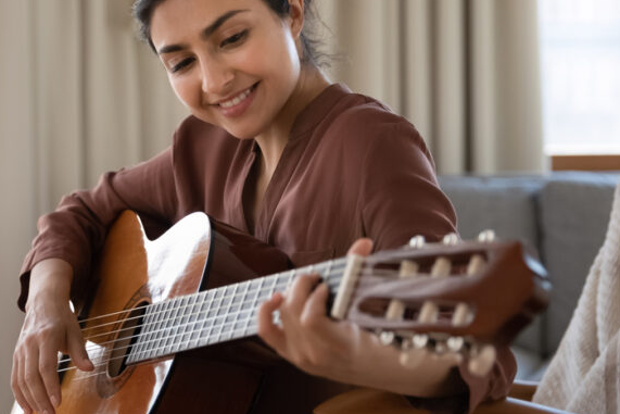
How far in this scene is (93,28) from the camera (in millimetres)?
2920

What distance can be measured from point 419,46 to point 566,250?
83 cm

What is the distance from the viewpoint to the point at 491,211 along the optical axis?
2.54 metres

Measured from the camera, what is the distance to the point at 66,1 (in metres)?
2.93

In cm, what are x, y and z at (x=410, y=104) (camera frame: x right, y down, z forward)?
(31, -31, 297)

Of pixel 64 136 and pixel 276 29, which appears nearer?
pixel 276 29

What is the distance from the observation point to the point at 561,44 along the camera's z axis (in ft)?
10.9

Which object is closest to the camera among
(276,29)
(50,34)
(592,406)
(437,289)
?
(437,289)

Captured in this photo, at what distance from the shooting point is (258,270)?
1.15m

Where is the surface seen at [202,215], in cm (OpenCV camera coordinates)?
(-14, 1, 121)

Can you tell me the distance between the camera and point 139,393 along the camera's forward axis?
1171mm

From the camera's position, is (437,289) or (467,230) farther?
(467,230)

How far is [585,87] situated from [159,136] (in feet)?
4.80

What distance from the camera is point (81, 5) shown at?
2.95 m

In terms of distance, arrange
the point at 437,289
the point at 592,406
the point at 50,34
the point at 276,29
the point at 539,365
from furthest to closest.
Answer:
the point at 50,34 → the point at 539,365 → the point at 592,406 → the point at 276,29 → the point at 437,289

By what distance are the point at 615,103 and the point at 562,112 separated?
0.57 ft

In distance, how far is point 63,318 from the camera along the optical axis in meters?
1.37

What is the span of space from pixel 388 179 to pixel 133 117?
2055mm

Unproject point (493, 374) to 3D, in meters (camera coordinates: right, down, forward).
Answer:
(0.18, 0.16, 0.96)

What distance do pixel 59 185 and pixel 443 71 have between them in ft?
4.06

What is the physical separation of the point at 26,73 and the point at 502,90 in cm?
145

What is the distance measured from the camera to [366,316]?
798mm

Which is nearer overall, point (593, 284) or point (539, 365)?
point (593, 284)
